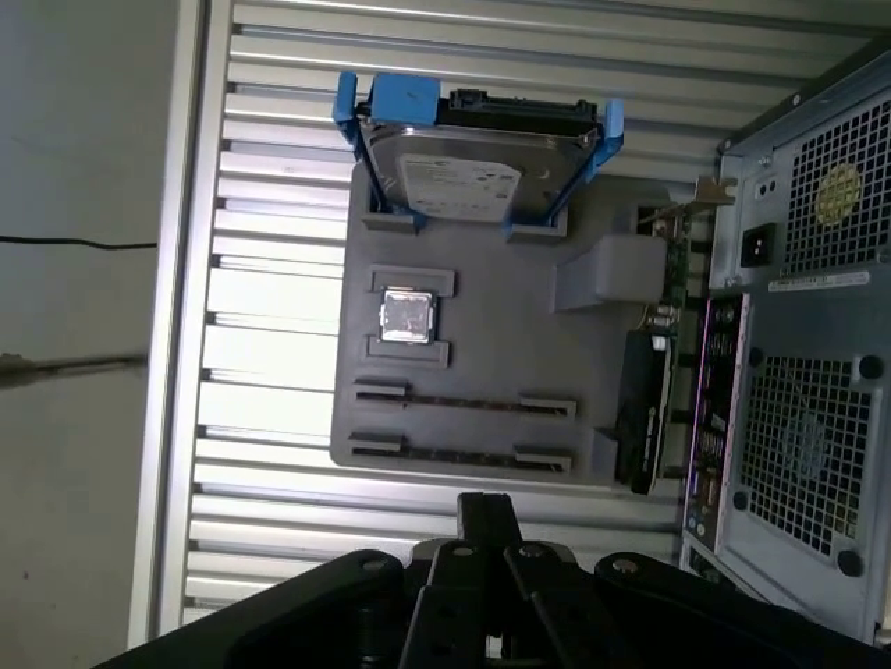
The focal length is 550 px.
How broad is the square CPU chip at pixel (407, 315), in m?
0.035 m
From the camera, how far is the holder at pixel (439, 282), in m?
0.361 m
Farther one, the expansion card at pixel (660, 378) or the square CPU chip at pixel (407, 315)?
the square CPU chip
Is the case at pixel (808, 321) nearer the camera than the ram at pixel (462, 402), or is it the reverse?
the case
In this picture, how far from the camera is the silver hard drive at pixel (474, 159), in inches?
9.8 in
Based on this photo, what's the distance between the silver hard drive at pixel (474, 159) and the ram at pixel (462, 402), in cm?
17.2 cm
